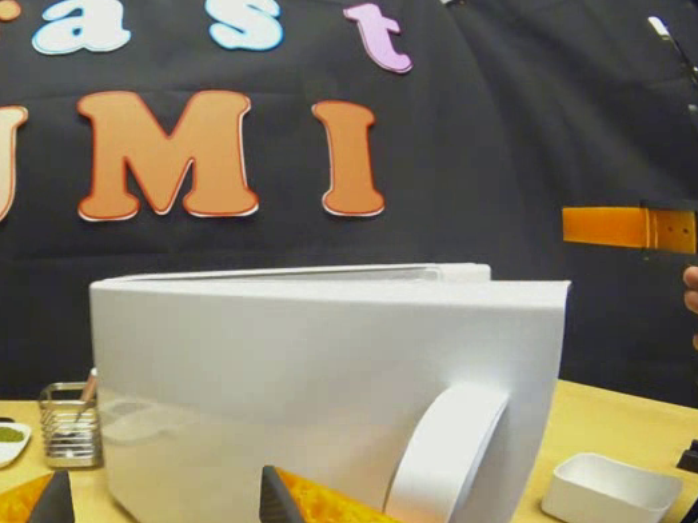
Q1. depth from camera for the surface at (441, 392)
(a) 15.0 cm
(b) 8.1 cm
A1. a

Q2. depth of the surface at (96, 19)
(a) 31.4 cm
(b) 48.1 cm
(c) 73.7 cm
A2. c

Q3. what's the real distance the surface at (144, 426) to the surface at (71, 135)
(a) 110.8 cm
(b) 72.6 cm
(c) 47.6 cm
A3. b

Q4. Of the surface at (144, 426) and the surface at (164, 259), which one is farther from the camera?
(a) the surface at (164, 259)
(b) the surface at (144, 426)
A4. a

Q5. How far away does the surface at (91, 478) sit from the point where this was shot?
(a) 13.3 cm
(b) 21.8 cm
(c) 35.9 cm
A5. c

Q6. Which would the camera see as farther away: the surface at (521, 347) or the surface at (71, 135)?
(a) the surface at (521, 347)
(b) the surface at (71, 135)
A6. b

